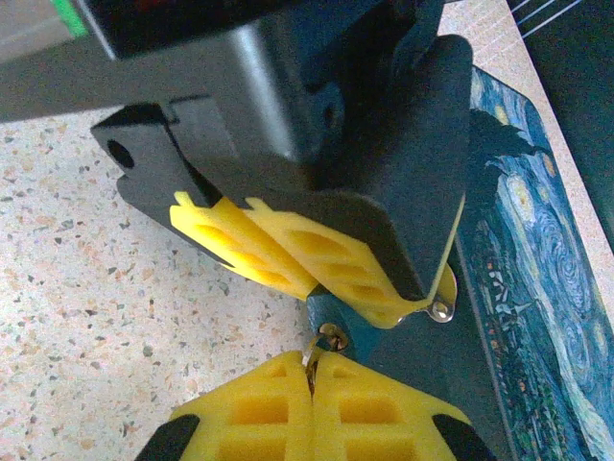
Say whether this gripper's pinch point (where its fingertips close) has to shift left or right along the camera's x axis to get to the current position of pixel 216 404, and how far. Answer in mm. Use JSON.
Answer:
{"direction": "left", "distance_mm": 18}

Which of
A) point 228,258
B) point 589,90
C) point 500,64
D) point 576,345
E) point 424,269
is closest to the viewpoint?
point 424,269

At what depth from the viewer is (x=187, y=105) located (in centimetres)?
4.4

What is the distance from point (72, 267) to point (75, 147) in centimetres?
4.4

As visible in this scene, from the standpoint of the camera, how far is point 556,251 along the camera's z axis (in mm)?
166

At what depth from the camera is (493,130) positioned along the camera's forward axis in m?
0.162

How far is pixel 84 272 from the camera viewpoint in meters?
0.125

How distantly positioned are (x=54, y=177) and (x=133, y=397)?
0.079 metres

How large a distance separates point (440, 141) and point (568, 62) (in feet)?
1.709

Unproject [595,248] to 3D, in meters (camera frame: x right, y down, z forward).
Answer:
(0.318, 0.015, 0.412)

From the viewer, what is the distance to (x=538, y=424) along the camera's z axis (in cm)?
12.3

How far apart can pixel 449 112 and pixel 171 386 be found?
0.405 ft

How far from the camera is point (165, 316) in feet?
0.448

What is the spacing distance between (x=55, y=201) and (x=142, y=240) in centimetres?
3.1

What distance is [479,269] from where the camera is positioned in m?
0.127

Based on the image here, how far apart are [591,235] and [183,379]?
461mm

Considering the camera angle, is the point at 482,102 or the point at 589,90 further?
the point at 589,90

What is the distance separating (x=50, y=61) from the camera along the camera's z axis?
49 millimetres

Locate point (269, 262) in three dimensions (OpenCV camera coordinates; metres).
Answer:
(-0.009, 0.006, 0.083)

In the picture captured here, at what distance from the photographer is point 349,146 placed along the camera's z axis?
0.054 m

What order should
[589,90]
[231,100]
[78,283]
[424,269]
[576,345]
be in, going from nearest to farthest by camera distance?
[231,100]
[424,269]
[78,283]
[576,345]
[589,90]

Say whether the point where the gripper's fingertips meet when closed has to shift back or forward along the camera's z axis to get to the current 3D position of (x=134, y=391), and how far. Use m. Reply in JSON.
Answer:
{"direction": "forward", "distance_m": 0.032}

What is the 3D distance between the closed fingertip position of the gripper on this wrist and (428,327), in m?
0.053

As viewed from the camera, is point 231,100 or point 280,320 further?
point 280,320

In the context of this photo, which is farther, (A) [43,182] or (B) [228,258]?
(A) [43,182]

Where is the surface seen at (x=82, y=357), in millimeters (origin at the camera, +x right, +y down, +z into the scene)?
(-72, 39, 119)

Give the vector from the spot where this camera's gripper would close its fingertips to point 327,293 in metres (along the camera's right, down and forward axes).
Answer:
(0.003, -0.021, -0.004)
